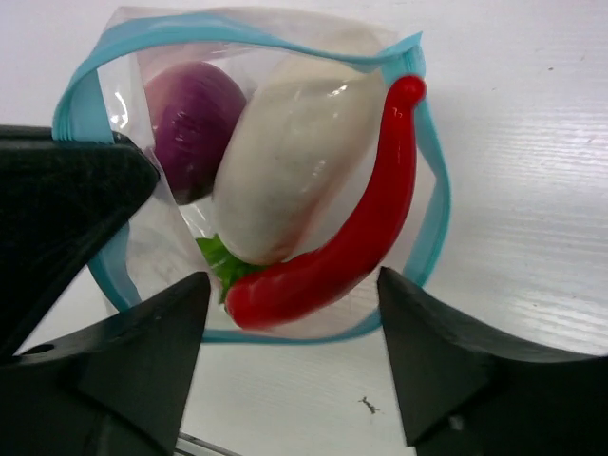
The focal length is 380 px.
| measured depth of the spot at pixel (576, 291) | 0.191 m |
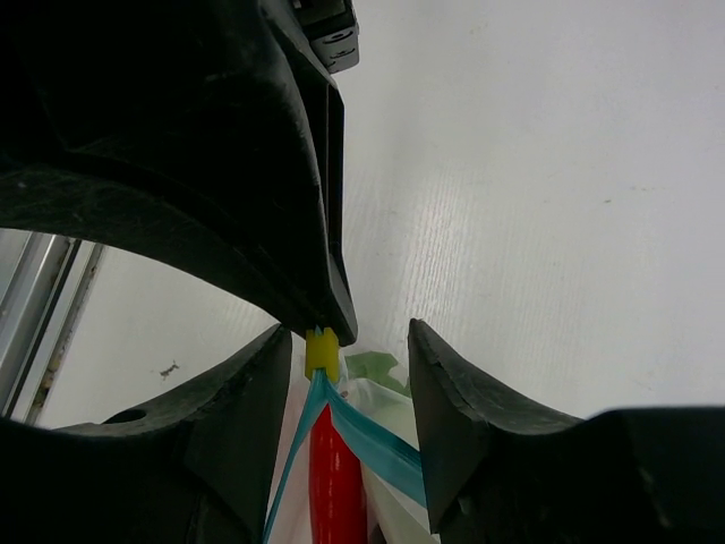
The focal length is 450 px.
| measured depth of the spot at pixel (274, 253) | 0.099 m |
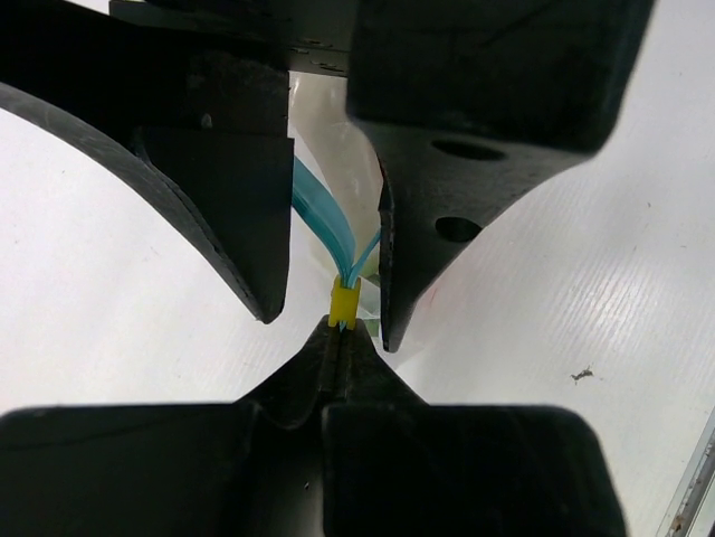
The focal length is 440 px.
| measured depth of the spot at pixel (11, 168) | 0.361 m |
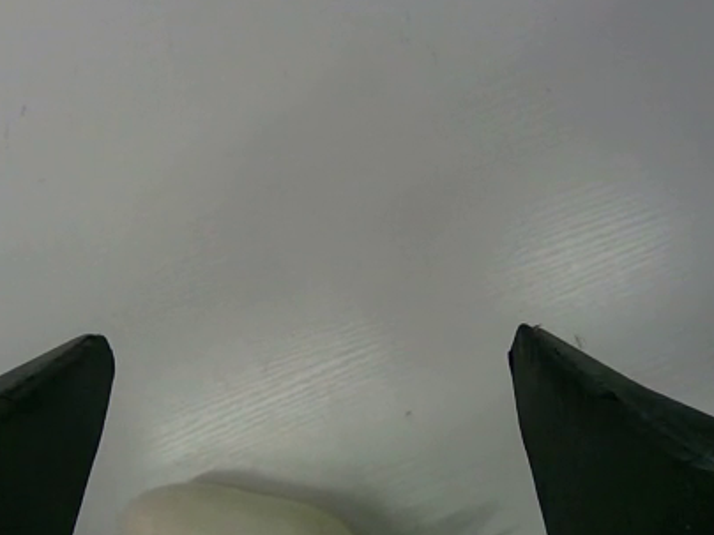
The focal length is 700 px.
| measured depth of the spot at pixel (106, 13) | 0.431 m |
